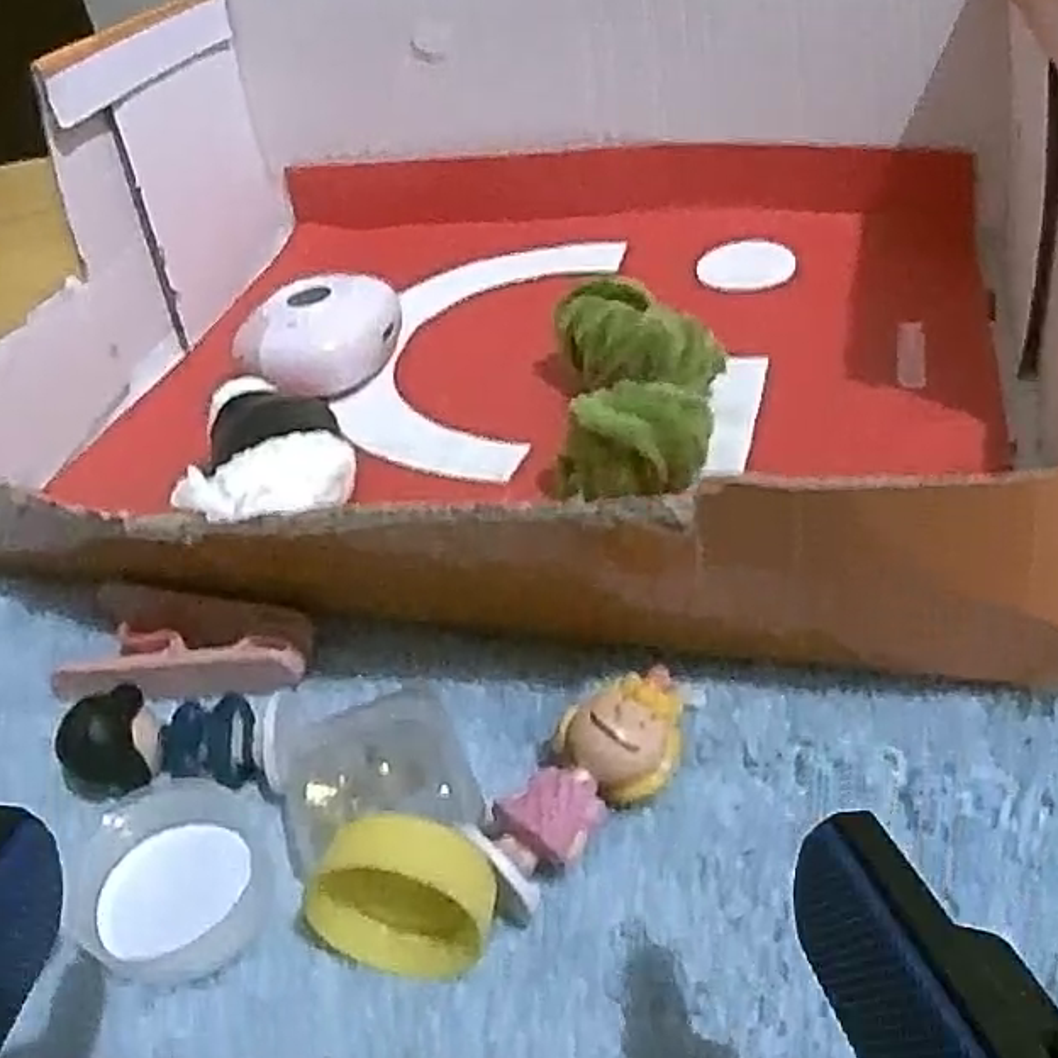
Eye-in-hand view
Q1. Compared with the left side of the image, does the right side show less or more of the cardboard box at 885,34?
[1] less
[2] more
A1. 2

Q2. Between the cardboard box at 885,34 and the image centre, which has the smaller pixel x-coordinate, the centre or the object?
[1] the centre
[2] the object
A2. 1

